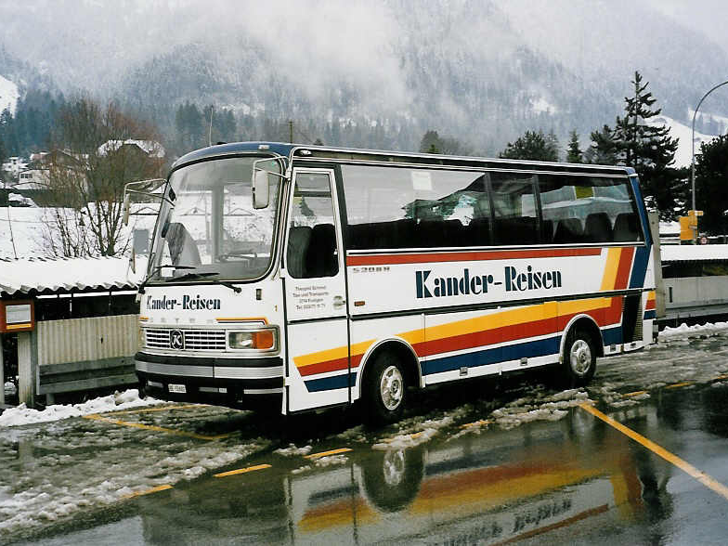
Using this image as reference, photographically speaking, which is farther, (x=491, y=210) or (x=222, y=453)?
(x=491, y=210)

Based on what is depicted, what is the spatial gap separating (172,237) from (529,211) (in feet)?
17.9

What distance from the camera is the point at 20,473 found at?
28.6 feet

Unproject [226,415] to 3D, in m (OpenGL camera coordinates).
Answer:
(-1.90, -1.97, -11.68)

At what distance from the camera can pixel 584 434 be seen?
9836 mm

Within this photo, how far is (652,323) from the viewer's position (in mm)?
14592

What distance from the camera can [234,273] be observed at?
947cm

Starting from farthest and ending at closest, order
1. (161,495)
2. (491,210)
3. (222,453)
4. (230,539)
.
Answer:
1. (491,210)
2. (222,453)
3. (161,495)
4. (230,539)

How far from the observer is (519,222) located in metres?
12.6

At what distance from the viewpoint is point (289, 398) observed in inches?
372

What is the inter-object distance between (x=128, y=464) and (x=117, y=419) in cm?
291

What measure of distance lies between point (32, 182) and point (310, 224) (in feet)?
183

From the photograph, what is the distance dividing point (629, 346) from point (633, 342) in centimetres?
15

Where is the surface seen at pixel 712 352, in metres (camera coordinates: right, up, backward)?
(6.91, -1.57, -16.90)

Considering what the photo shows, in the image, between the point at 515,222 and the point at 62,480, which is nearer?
the point at 62,480

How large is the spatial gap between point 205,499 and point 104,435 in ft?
11.6

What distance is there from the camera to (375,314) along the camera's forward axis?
1049 cm

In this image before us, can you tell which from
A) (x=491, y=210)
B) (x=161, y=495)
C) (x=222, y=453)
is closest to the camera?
(x=161, y=495)

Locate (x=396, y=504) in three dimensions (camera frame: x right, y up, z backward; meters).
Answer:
(0.28, -1.97, -7.24)

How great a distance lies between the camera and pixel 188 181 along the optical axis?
33.6ft

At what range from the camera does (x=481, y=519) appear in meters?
6.70

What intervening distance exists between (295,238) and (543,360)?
5050mm

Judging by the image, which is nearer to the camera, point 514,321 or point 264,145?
point 264,145
